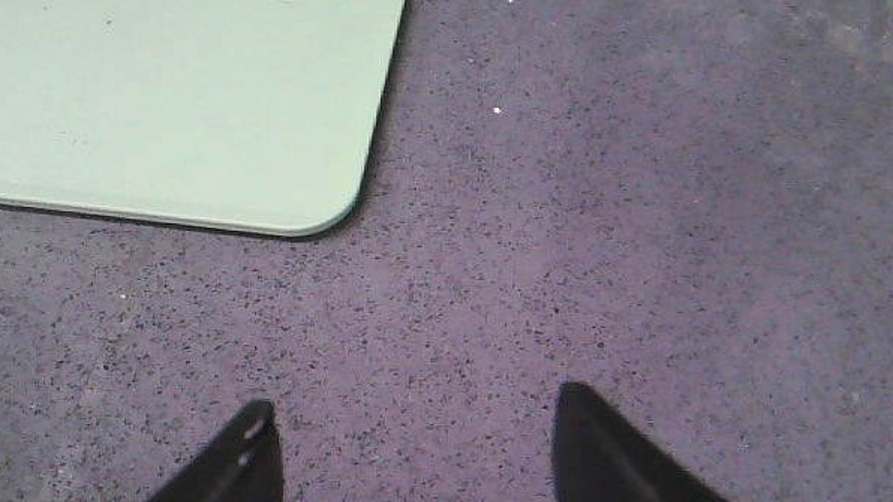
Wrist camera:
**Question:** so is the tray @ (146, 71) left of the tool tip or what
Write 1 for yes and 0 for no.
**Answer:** 1

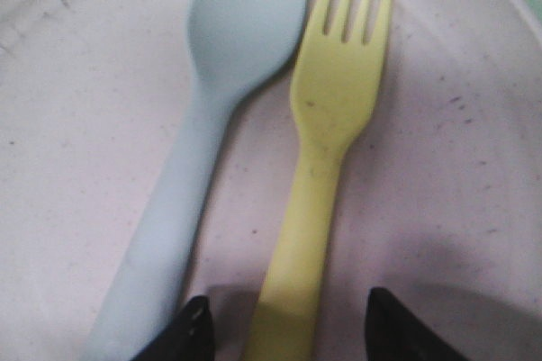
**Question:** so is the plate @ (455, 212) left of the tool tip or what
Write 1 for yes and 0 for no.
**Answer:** 0

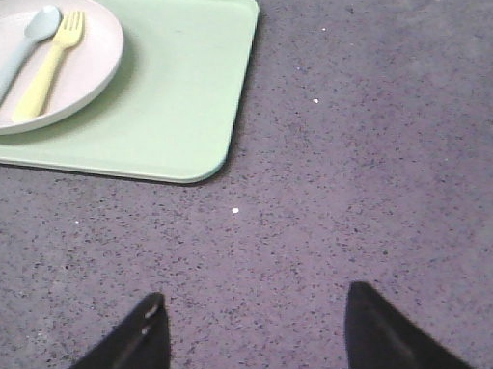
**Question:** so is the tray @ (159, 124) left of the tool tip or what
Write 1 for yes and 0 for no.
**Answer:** 1

